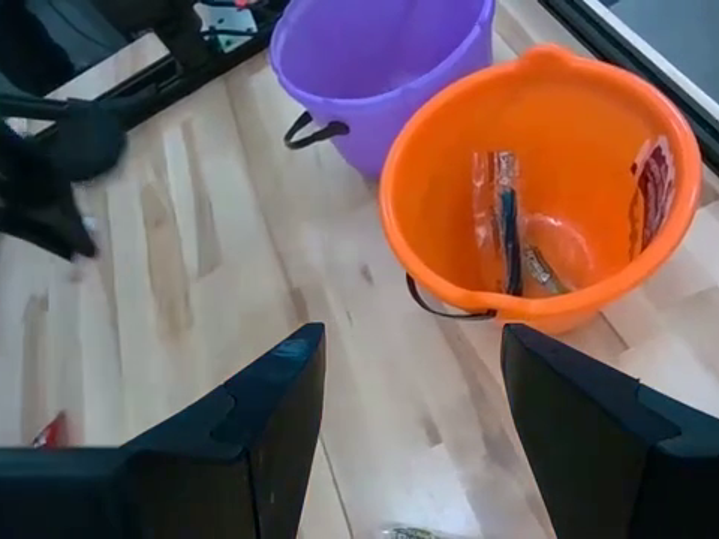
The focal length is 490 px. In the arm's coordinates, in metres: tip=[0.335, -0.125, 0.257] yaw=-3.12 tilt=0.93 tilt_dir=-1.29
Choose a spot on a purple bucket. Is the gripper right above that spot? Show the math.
Purple bucket: at (373, 60)
Going straight down, the gripper lands at: (527, 481)
Gap right in the picture: about -0.084 m
Gap up in the picture: about 0.374 m
Picture right, in the arm's axes = (cos(yaw), sin(yaw)) = (cos(-3.12), sin(-3.12)) = (-1.000, -0.022)
Picture up, in the arm's axes = (-sin(yaw), cos(yaw)) = (0.022, -1.000)
Move = gap right * picture right + gap up * picture up = -0.084 * (-1.000, -0.022) + 0.374 * (0.022, -1.000) = (0.092, -0.372) m
Goal = tip + move = (0.335, -0.125) + (0.092, -0.372) = (0.427, -0.497) m
Distance to move = sqrt(0.092^2 + (-0.372)^2) = 0.383 m
Lined up (within 0.02 m)? 0.383 >= 0.02, so no
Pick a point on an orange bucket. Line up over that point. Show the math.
Orange bucket: at (539, 178)
Going straight down, the gripper lands at: (527, 481)
Gap right in the picture: about 0.043 m
Gap up in the picture: about 0.197 m
Picture right, in the arm's axes = (cos(yaw), sin(yaw)) = (cos(-3.12), sin(-3.12)) = (-1.000, -0.022)
Picture up, in the arm's axes = (-sin(yaw), cos(yaw)) = (0.022, -1.000)
Move = gap right * picture right + gap up * picture up = 0.043 * (-1.000, -0.022) + 0.197 * (0.022, -1.000) = (-0.039, -0.198) m
Goal = tip + move = (0.335, -0.125) + (-0.039, -0.198) = (0.296, -0.323) m
Distance to move = sqrt((-0.039)^2 + (-0.198)^2) = 0.202 m
Lined up before moving (within 0.02 m)? 0.202 >= 0.02, so no
